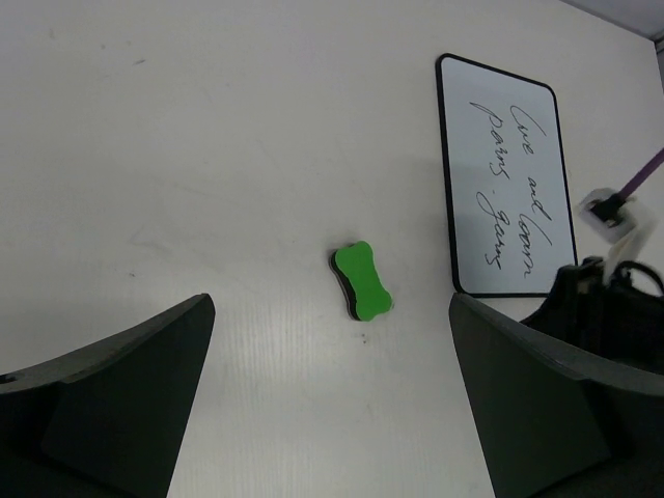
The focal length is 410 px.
Looking at the green eraser and the whiteboard, what sits nearer the lens is the green eraser.
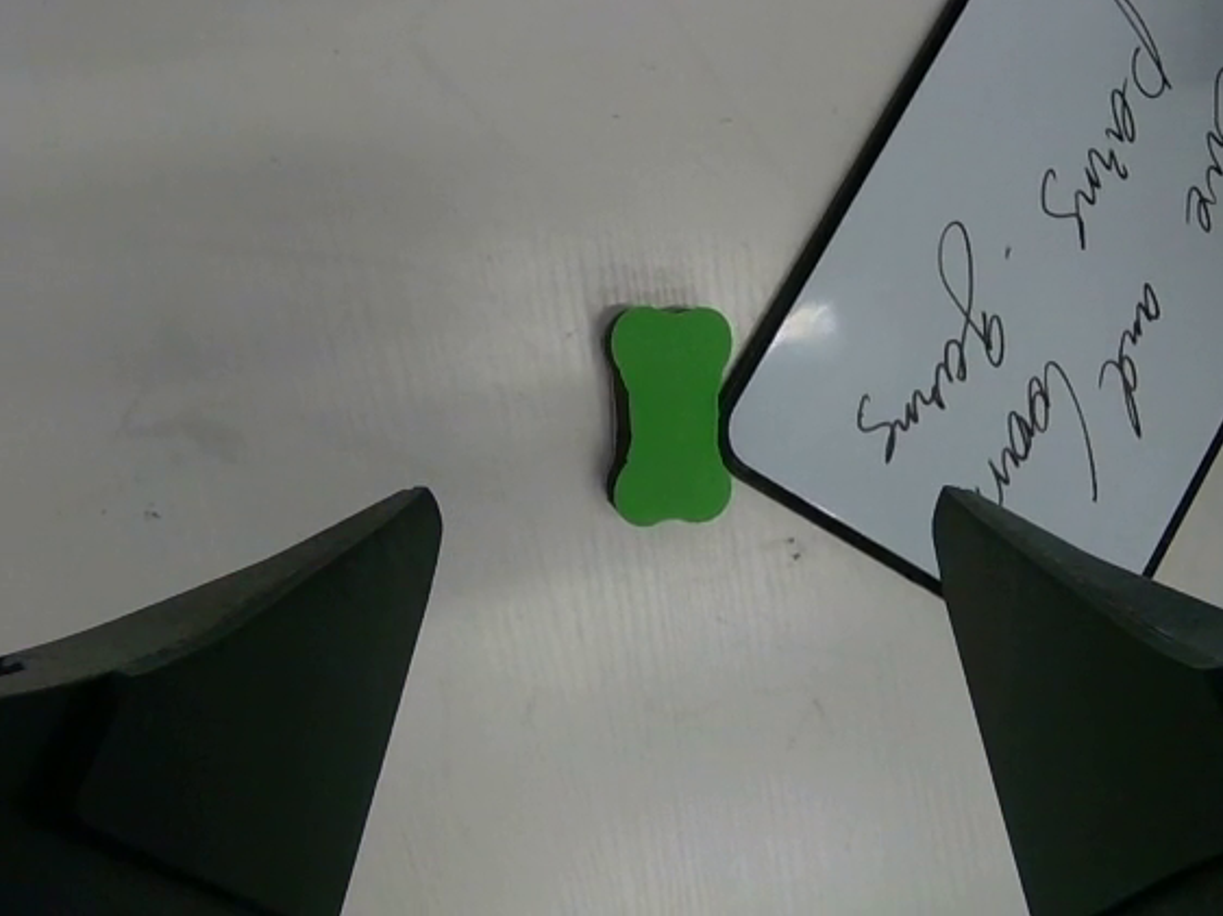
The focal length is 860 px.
Looking at the green eraser and the whiteboard, what sits nearer the lens is the green eraser.
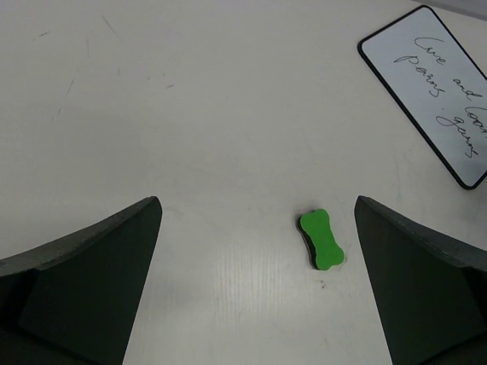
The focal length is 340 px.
Looking at the whiteboard and the green eraser, what sits nearer the lens is the green eraser.
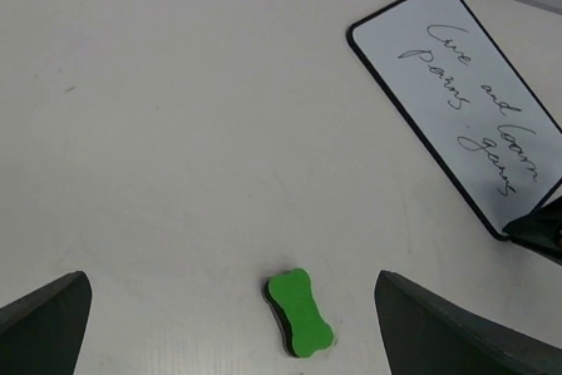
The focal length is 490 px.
Looking at the green eraser and the whiteboard, what sits nearer the lens is the green eraser.
